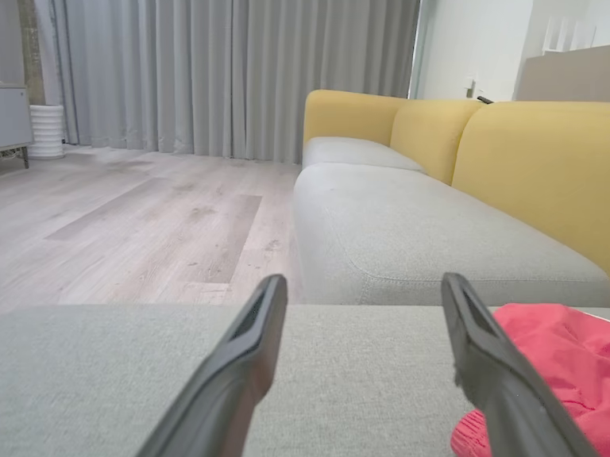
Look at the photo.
In this picture, how far from the camera is point [518, 71]? Round it.
Answer: Seen from the camera, point [518, 71] lies at a depth of 6 feet.
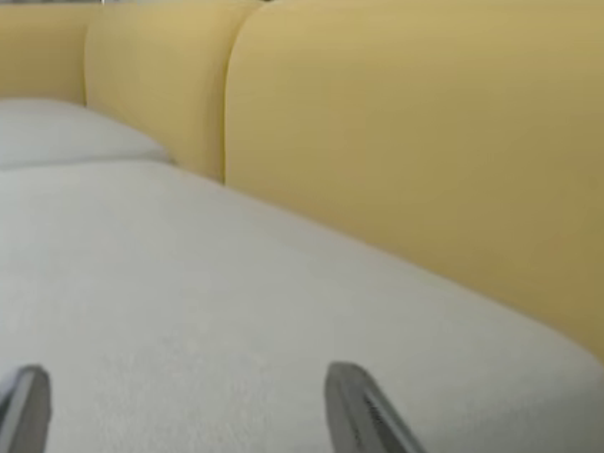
In this picture, how far from the camera is point [397, 89]? Round it.
Answer: Seen from the camera, point [397, 89] lies at a depth of 3 feet.
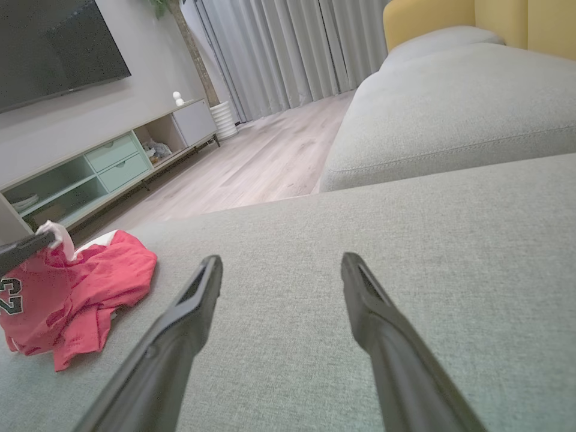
In this picture, how far from the camera is point [251, 266]? Round it.
Answer: Seen from the camera, point [251, 266] lies at a depth of 1 foot.
